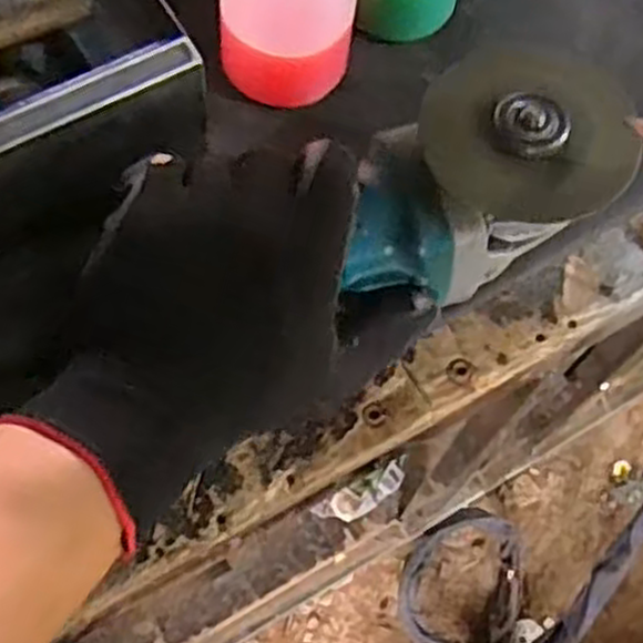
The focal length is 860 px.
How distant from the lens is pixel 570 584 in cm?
119.9

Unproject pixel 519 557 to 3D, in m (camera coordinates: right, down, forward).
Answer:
(0.273, 0.327, 1.191)

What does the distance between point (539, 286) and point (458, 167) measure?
0.104m

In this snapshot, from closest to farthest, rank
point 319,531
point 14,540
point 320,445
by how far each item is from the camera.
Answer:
1. point 14,540
2. point 320,445
3. point 319,531

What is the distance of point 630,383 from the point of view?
1162 mm

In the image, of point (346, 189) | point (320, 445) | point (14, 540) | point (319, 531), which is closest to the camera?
point (14, 540)

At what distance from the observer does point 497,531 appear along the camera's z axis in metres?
1.192

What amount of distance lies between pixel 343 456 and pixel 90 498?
143mm

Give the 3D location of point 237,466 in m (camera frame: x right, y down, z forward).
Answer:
(-0.038, 0.066, 0.389)

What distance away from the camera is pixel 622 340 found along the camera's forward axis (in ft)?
3.598

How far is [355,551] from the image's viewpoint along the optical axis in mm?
1050

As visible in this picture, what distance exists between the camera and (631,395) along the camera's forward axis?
3.815ft

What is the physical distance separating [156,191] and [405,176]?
10.4 centimetres

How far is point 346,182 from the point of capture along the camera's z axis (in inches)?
13.56

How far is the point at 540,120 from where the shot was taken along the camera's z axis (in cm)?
34.8

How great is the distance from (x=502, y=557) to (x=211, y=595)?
419 millimetres

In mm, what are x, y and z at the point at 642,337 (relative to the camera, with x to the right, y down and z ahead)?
(408, 21, 1102)

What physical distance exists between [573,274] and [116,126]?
0.233m

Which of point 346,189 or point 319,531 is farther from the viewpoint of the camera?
point 319,531

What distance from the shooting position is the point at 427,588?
119.1 centimetres

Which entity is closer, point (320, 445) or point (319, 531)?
point (320, 445)

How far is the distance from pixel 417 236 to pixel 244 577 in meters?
0.764
